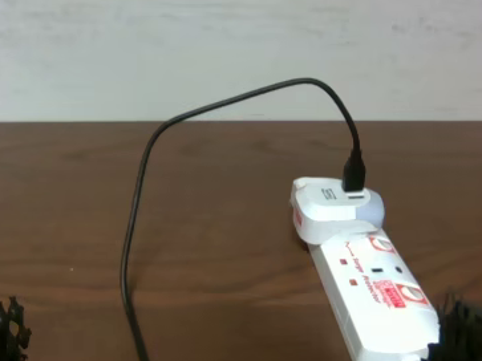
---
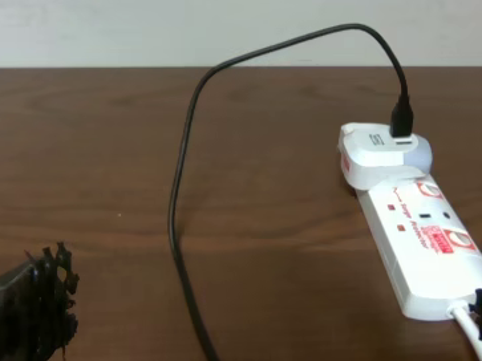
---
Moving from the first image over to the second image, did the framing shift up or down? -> Down.
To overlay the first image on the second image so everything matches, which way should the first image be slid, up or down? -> Up.
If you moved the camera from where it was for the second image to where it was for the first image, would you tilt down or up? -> Up.
